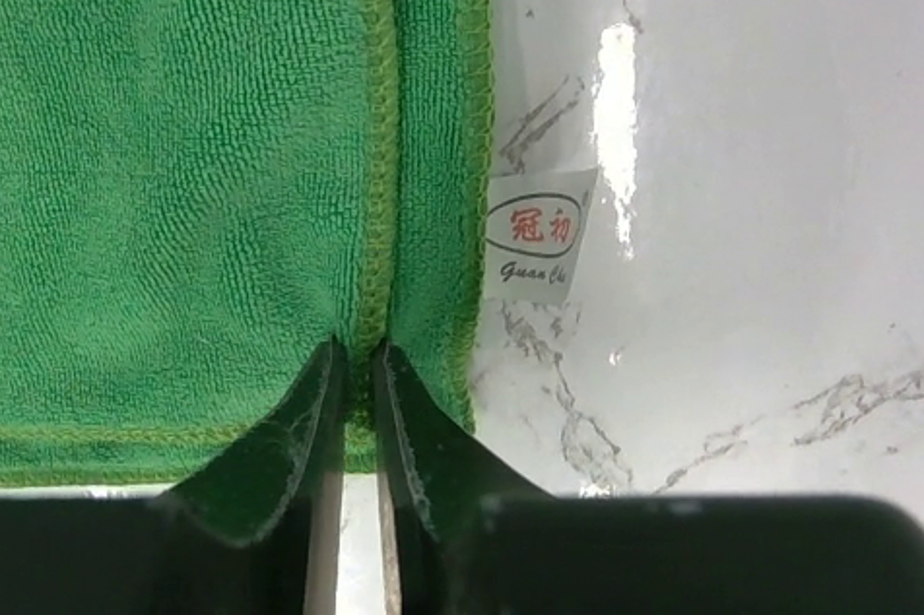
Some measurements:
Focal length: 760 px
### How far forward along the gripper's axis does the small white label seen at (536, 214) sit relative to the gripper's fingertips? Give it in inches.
0.7 inches.

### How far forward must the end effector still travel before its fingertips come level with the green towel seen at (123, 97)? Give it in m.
0.029 metres.

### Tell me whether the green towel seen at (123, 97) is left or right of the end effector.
Left.

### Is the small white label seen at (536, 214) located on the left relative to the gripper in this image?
No.

